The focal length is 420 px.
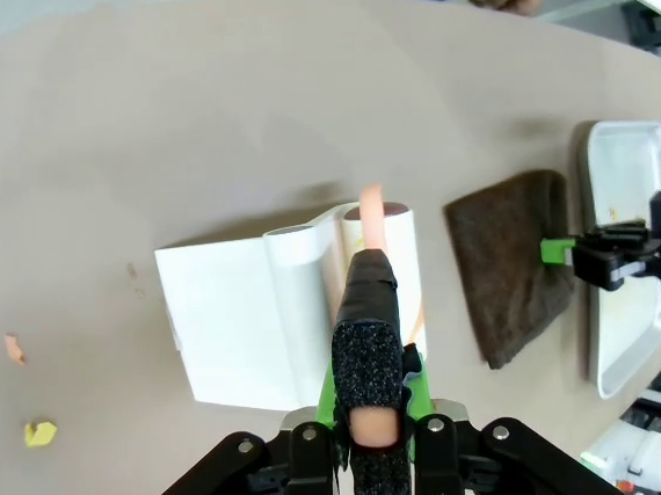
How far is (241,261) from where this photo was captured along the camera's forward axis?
216 mm

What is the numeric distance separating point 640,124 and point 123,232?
0.65 meters

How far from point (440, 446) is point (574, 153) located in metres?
0.45

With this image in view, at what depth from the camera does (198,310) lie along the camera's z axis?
0.24m

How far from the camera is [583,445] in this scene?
0.51m

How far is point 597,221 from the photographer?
1.369 ft

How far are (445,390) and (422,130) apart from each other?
0.23 metres

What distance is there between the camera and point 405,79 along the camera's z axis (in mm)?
314

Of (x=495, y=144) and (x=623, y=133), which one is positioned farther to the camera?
(x=623, y=133)

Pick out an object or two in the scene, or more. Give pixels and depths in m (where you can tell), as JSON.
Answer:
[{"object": "lint roller", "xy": [382, 244]}, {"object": "white stand", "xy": [232, 329], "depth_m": 0.229}]

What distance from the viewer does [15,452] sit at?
0.671 feet

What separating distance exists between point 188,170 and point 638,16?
382.6cm

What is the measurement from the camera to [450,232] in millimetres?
343

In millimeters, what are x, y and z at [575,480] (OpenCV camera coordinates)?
(53, 50, 70)

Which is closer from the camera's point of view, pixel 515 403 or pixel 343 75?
pixel 343 75

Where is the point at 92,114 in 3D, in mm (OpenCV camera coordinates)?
(-146, -81, 219)

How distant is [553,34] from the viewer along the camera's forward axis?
15.96 inches

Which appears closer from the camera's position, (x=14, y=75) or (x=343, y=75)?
(x=14, y=75)
